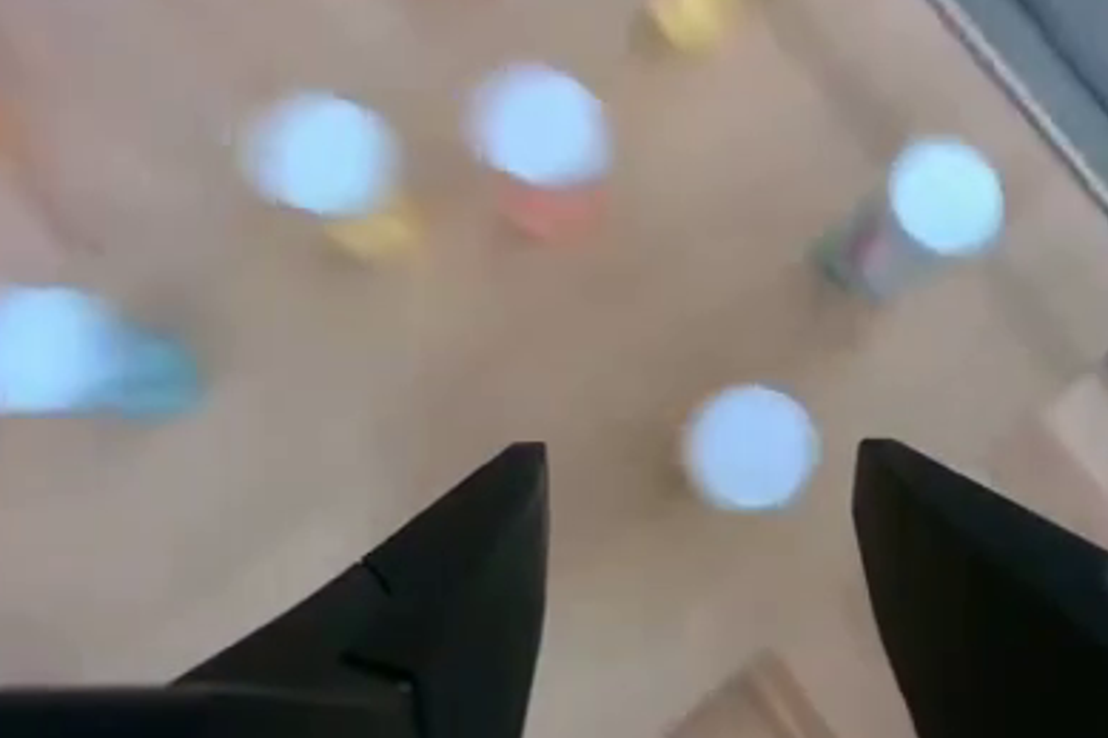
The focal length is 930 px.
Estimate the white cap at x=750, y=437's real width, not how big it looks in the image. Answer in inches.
1.1 inches.
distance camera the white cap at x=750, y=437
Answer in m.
0.200 metres.
